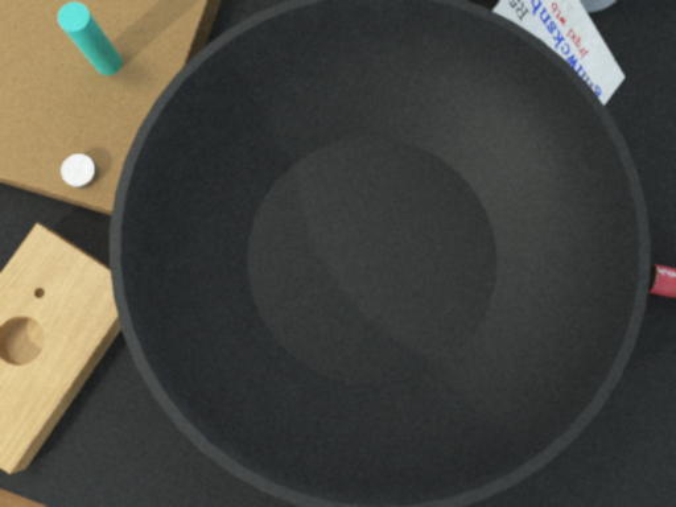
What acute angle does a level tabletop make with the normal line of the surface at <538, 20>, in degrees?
54
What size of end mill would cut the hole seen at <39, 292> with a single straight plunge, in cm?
0.5
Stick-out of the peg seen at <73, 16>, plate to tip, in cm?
4.6
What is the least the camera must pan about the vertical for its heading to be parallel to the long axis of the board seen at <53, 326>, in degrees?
32
